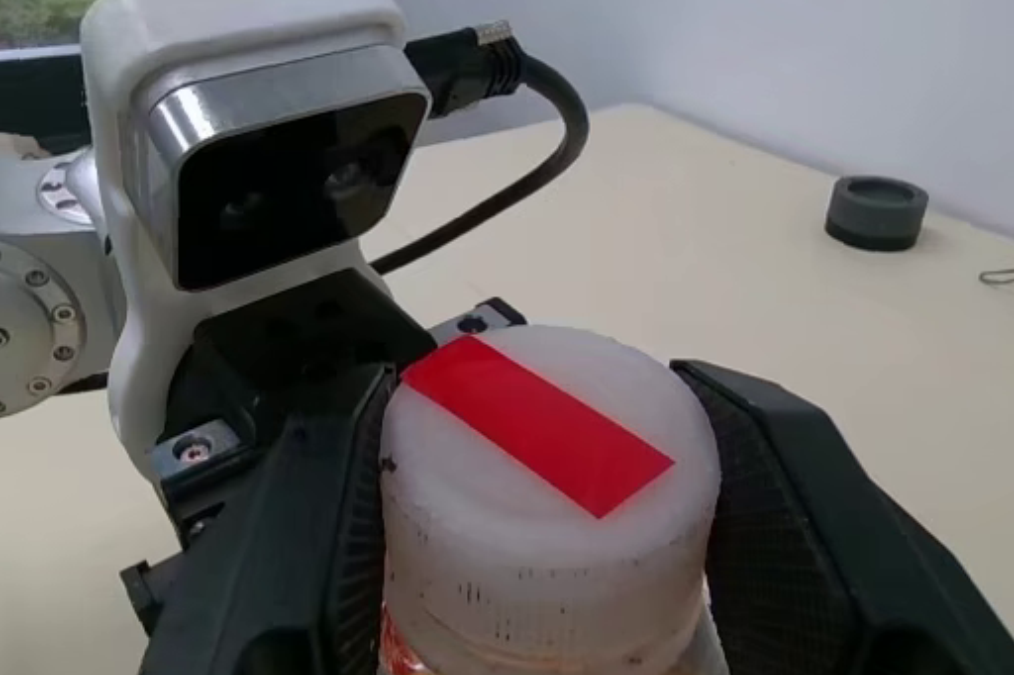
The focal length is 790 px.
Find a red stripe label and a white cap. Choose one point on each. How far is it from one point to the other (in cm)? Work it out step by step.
Red stripe label: pixel (593, 460), depth ≈ 8.4 cm
White cap: pixel (545, 580), depth ≈ 7.7 cm
Offset in the image plane ≈ 1.2 cm
Depth offset = 8.4 − 7.7 = 0.7 cm
Total distance = √(offset in the image plane² + depth offset²) = √(1.2² + 0.7²) = 1.4 cm
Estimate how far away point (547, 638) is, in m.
0.080
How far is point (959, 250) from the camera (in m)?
0.580
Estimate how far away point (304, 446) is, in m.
0.078
